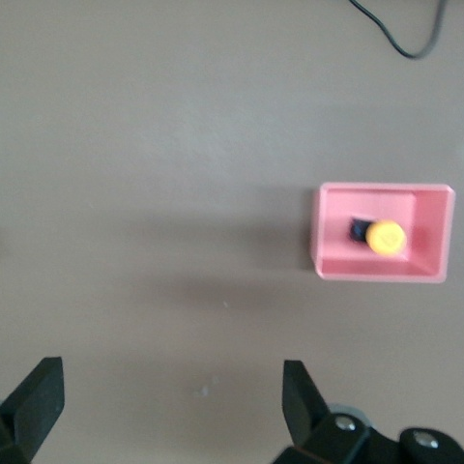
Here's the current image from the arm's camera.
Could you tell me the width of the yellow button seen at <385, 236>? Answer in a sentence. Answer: A gripper closing on the yellow button seen at <385, 236> needs an opening of about 43 mm.
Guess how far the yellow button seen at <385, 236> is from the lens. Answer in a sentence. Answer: The estimated depth of the yellow button seen at <385, 236> from the camera is 413 mm.
